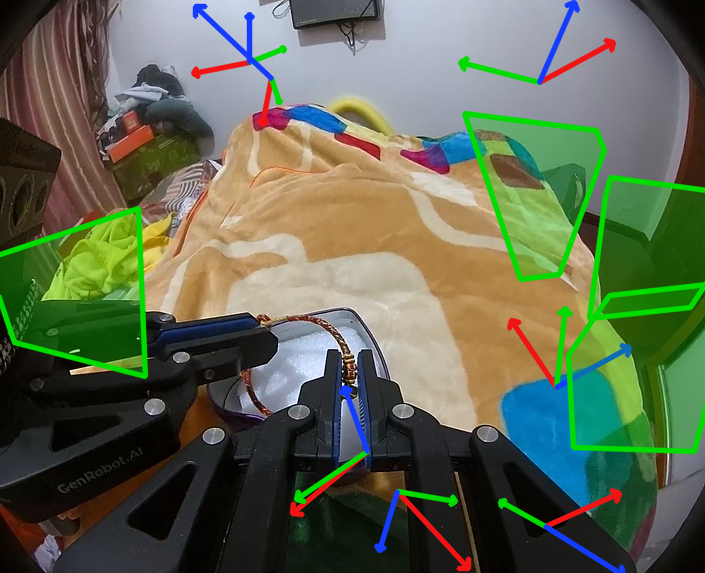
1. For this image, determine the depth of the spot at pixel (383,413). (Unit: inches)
3
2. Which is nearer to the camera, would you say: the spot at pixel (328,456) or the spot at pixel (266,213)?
spot at pixel (328,456)
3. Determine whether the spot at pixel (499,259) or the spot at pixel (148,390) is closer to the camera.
spot at pixel (148,390)
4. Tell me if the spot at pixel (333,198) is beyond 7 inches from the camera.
Yes
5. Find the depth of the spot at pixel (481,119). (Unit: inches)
38
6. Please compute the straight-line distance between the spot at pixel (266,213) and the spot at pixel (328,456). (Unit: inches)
10
